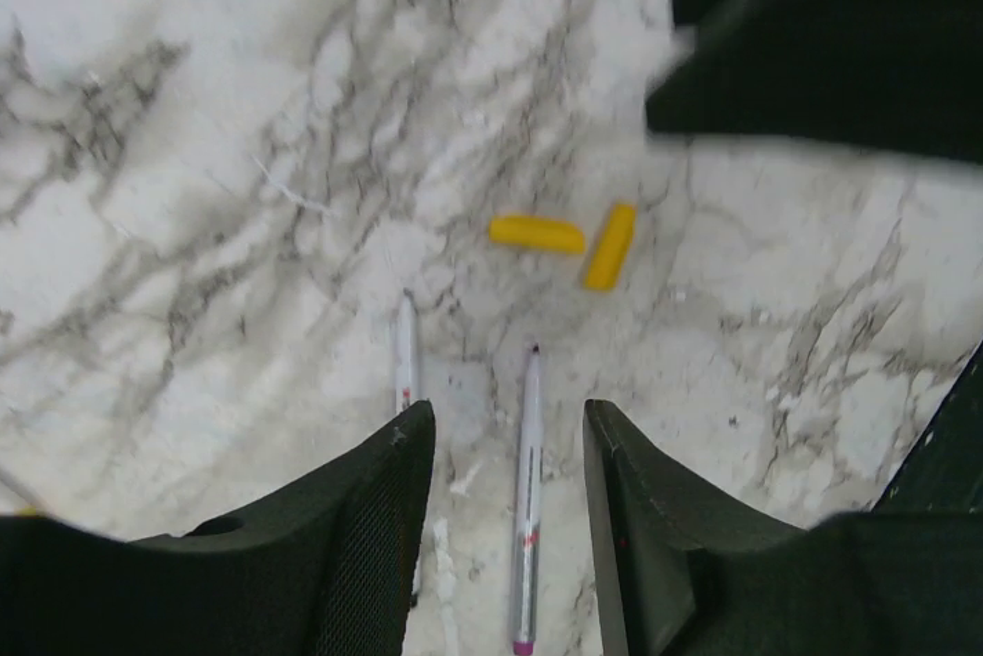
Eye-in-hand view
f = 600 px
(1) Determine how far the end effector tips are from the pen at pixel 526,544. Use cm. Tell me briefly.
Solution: The straight-line distance between the gripper tips and the pen at pixel 526,544 is 13.0 cm.
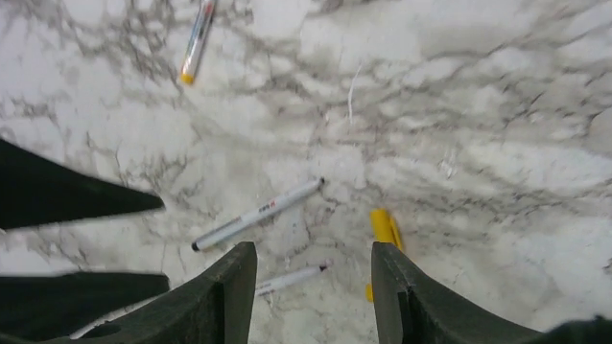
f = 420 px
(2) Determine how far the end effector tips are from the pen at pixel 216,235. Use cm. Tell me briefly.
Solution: The straight-line distance between the gripper tips and the pen at pixel 216,235 is 19.4 cm.
